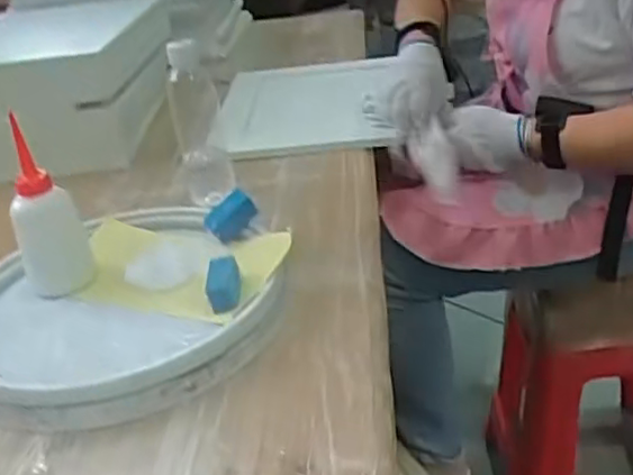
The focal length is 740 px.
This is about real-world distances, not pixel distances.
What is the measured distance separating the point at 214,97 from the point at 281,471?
1.610 ft

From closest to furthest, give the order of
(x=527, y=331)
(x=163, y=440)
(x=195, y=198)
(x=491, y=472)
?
1. (x=163, y=440)
2. (x=195, y=198)
3. (x=527, y=331)
4. (x=491, y=472)

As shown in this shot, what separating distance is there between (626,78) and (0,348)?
74.5cm

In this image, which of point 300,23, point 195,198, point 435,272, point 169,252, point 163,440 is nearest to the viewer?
point 163,440

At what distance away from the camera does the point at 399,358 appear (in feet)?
3.324

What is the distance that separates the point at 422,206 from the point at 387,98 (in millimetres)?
151

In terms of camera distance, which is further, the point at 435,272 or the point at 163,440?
the point at 435,272

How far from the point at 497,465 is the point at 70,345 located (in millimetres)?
991

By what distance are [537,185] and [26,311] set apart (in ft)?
2.010

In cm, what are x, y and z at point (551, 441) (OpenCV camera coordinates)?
(39.7, 34.6, 124.4)

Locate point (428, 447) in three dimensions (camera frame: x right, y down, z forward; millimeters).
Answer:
(164, 307, 1078)

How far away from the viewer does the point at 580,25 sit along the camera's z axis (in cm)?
85.3

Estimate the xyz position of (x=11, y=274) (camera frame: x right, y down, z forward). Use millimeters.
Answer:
(-289, 35, 704)

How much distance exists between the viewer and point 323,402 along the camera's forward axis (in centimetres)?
53.9

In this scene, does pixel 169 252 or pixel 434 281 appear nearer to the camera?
pixel 169 252

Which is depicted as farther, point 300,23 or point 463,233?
point 300,23

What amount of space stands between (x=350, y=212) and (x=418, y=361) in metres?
0.310

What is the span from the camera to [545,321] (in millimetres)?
1091

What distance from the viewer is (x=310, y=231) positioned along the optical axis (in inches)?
30.93

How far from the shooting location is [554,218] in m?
0.951

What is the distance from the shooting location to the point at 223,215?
27.83 inches

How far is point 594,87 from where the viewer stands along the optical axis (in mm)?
898

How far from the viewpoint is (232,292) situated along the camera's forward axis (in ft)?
2.029
